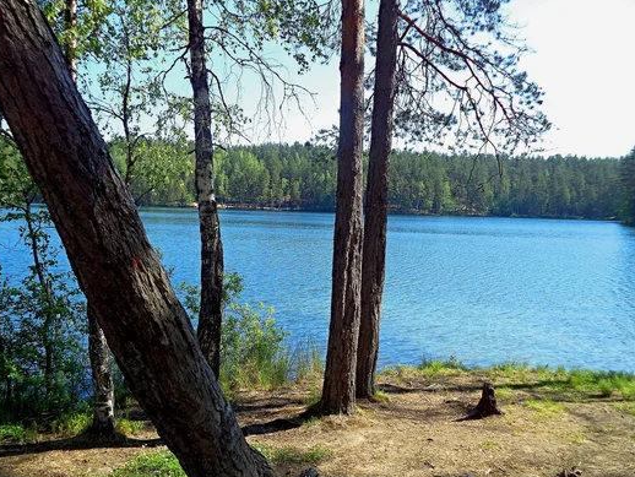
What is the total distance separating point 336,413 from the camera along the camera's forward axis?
19.9 ft

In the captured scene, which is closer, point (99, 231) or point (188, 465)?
point (99, 231)

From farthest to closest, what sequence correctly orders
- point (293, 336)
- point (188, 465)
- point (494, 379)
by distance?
point (293, 336) > point (494, 379) > point (188, 465)

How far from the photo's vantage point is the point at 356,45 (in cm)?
597

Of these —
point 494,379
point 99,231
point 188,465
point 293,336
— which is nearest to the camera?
point 99,231

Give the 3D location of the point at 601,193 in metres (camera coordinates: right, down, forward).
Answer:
(46.55, -7.46, 80.99)

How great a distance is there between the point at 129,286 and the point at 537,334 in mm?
15798

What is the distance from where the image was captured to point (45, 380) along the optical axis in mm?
6314

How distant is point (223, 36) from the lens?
676cm

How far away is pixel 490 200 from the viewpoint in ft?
265

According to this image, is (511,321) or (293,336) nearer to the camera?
(293,336)

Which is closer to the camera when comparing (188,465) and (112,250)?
(112,250)

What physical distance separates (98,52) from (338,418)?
16.9ft

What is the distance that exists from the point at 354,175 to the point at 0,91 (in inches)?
184

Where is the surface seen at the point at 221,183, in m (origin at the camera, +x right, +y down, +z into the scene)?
(-11.65, -6.66, 57.64)

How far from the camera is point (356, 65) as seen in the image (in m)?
5.99

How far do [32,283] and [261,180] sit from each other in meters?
70.1

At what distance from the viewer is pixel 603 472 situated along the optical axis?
4691 mm

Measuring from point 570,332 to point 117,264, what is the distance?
16.7m

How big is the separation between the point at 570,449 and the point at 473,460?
4.06ft

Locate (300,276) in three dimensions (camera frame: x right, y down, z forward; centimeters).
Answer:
(-74, 166, 2100)

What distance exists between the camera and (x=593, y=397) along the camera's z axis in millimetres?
7667

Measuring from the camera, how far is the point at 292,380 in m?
9.00
